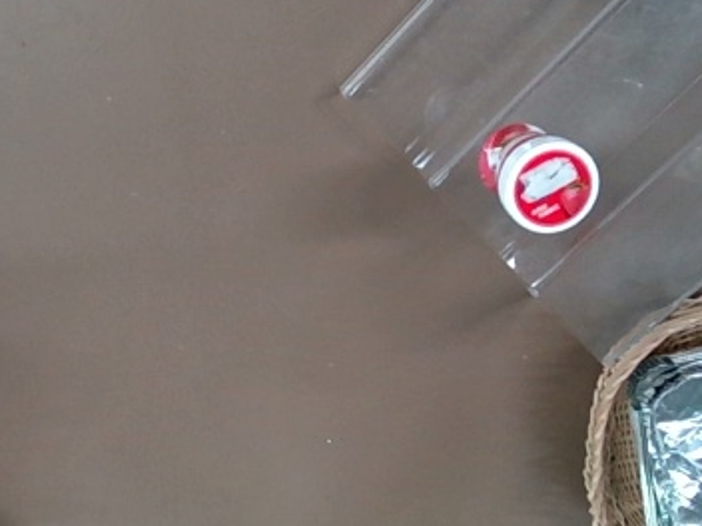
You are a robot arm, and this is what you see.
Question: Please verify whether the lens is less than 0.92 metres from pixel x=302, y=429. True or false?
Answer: true

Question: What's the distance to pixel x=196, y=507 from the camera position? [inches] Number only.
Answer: 27.5

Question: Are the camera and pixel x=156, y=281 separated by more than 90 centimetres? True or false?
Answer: false

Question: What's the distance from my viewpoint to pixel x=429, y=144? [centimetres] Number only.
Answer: 60.8

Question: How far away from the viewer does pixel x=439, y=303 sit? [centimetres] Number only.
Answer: 65.0

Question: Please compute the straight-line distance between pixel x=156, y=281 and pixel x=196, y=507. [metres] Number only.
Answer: 0.217

